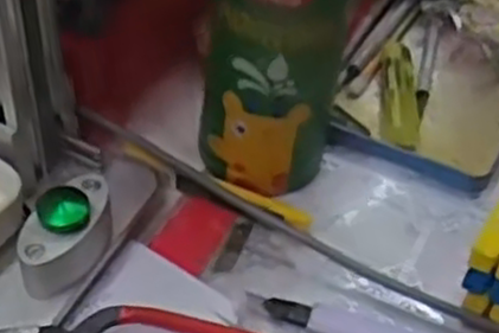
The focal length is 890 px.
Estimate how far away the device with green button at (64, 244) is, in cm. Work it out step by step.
Edges: (64, 180), (64, 292)
Physical size ≈ 4.9 cm
Size in pixels = 292 − 180 = 112 px
Distance from the camera = focal length × physical size / size in pixels = 890 × 4.9 / 112 = 38.9 cm
